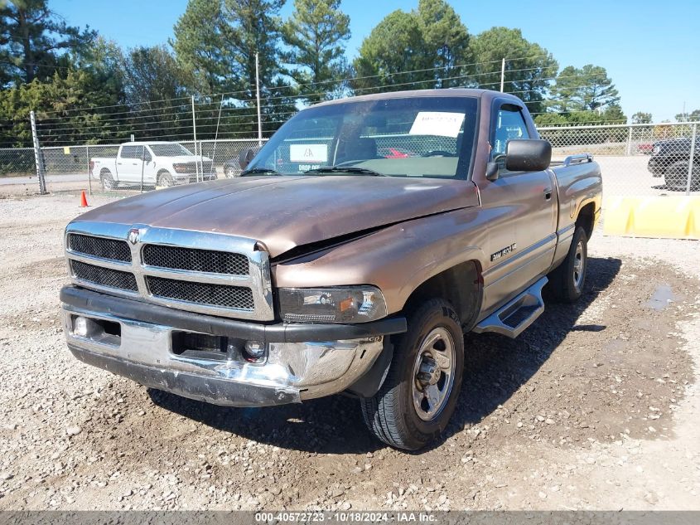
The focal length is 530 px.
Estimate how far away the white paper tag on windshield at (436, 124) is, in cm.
356.2
